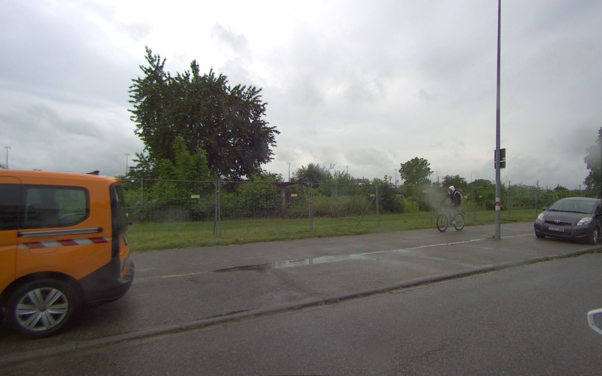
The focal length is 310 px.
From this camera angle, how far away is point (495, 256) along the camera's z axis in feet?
24.0

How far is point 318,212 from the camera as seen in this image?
20.5m

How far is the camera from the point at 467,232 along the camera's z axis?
11.5m

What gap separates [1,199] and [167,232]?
25.9 ft

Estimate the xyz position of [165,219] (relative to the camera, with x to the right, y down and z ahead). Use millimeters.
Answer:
(-6687, 1383, 14975)

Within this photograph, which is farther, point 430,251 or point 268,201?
point 268,201

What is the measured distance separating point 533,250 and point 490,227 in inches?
198

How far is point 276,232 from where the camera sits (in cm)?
1035

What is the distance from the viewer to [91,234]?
11.7ft

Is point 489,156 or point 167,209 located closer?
point 489,156

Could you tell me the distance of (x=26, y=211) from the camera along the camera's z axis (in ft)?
10.7

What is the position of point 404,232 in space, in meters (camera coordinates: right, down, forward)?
(3.67, 1.49, 11.14)

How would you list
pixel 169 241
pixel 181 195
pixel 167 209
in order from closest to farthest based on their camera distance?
pixel 169 241 < pixel 167 209 < pixel 181 195

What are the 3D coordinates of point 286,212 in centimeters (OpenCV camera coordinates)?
(-103, 134, 1932)

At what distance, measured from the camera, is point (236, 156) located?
2649 centimetres

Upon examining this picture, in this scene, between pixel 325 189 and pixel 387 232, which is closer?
pixel 387 232

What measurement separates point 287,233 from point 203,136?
14.9m

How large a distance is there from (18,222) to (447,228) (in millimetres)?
12924

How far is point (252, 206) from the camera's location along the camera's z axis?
18.5 metres

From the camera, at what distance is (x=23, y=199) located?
328 centimetres

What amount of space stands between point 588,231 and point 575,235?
0.89m

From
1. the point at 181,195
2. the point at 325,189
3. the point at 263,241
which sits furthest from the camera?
the point at 325,189

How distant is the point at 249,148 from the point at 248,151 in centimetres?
98
